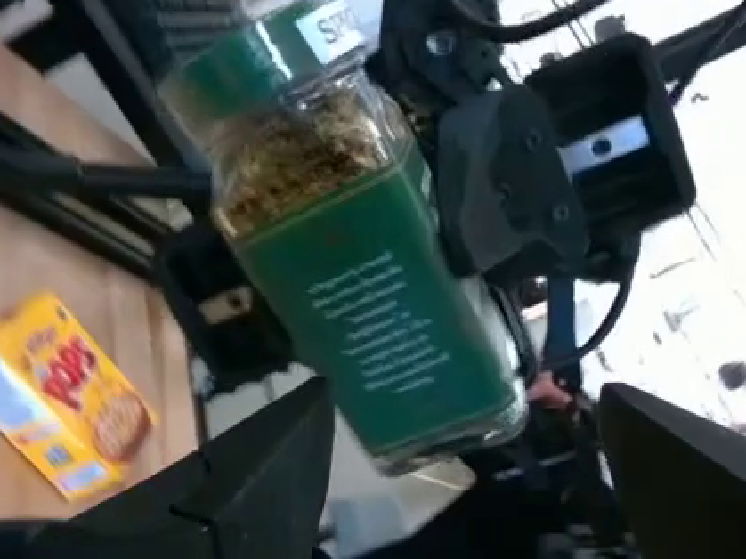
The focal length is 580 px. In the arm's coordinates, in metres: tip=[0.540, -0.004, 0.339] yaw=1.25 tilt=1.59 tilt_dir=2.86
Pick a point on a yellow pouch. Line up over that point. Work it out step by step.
Yellow pouch: at (52, 396)
Where the gripper would land: left of the image
Offset right in the image ≈ -0.023 m (measured parallel to the ground, though from here the point appears right of the landing spot)
Offset up in the image ≈ 0.227 m
Image right, in the arm's axes = (cos(yaw), sin(yaw)) = (cos(1.25), sin(1.25)) = (0.315, 0.949)
Image up, in the arm's axes = (-sin(yaw), cos(yaw)) = (-0.949, 0.315)
Move = offset right × image right + offset up × image up = -0.023 × (0.315, 0.949) + 0.227 × (-0.949, 0.315) = (-0.223, 0.050) m
Target = tip + move = (0.540, -0.004) + (-0.223, 0.050) = (0.317, 0.046) m
Distance to move = √((-0.223)² + 0.050²) = 0.229 m
Lined up to begin with (within 0.02 m)? 0.229 ≥ 0.02, so no
